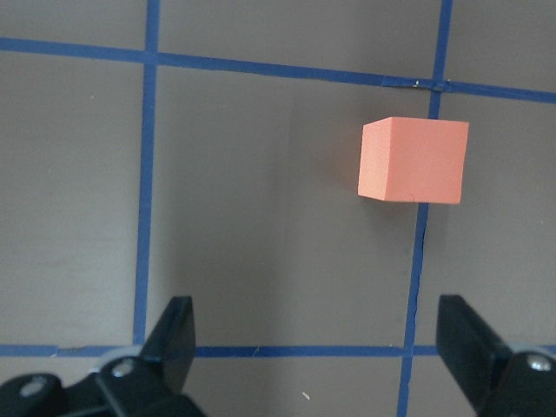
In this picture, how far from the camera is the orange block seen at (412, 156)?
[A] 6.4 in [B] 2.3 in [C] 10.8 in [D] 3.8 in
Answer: [C]
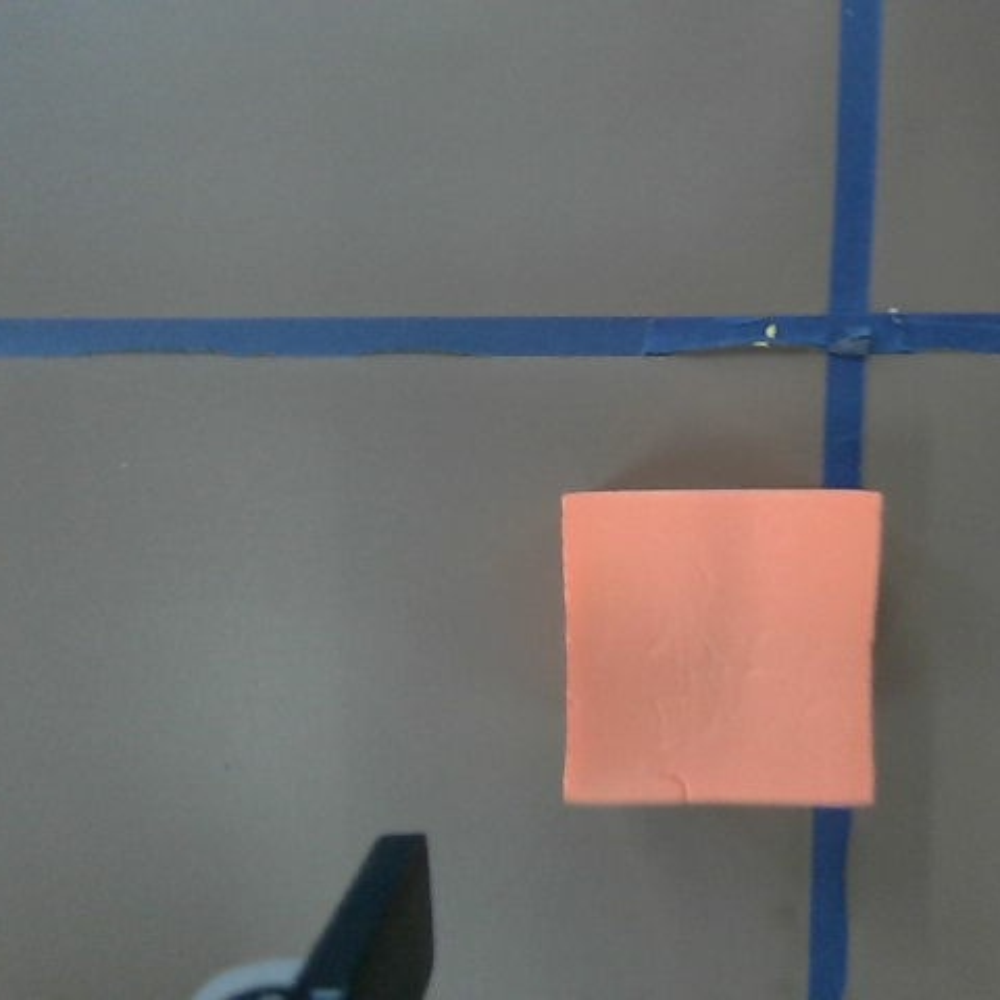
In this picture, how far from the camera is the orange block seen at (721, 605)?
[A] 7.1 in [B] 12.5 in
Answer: [A]
